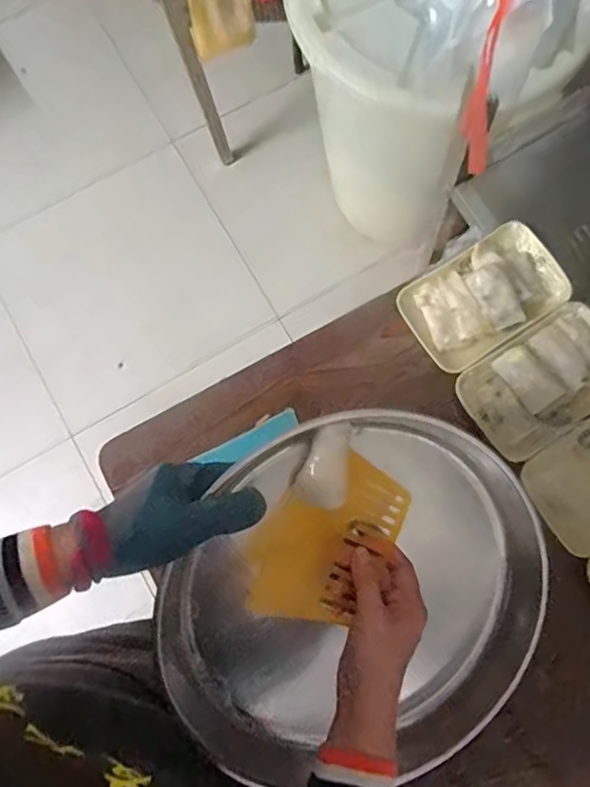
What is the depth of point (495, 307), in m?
0.593
